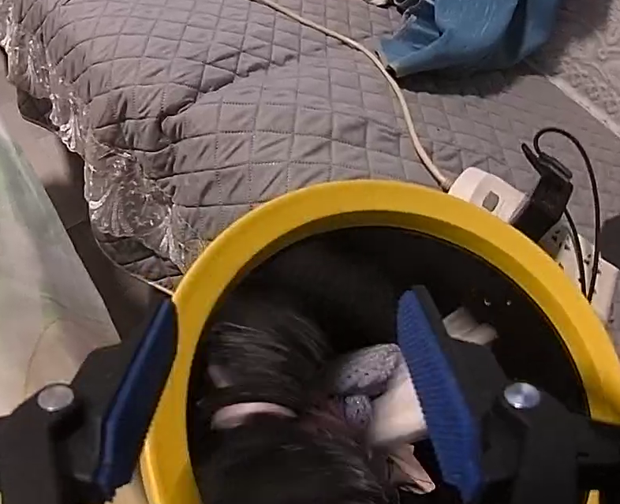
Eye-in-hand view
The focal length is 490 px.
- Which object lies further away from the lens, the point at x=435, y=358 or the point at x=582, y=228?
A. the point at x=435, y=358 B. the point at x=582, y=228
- B. the point at x=582, y=228
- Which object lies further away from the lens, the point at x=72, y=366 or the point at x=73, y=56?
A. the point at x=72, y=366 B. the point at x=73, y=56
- B. the point at x=73, y=56
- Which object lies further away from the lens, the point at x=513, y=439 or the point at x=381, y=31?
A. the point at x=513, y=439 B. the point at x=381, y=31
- B. the point at x=381, y=31
